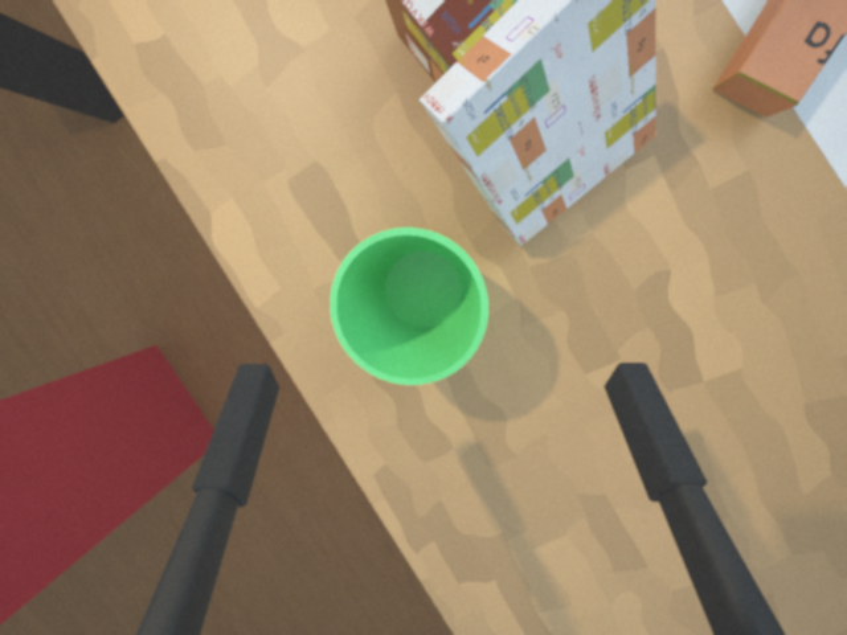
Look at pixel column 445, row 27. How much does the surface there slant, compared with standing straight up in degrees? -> 90
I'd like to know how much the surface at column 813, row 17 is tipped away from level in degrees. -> 0
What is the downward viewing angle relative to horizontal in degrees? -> 76
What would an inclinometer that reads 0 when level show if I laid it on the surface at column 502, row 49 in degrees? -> 38
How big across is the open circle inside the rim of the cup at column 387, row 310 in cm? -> 6.1
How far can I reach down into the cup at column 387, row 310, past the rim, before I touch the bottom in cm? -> 5.7
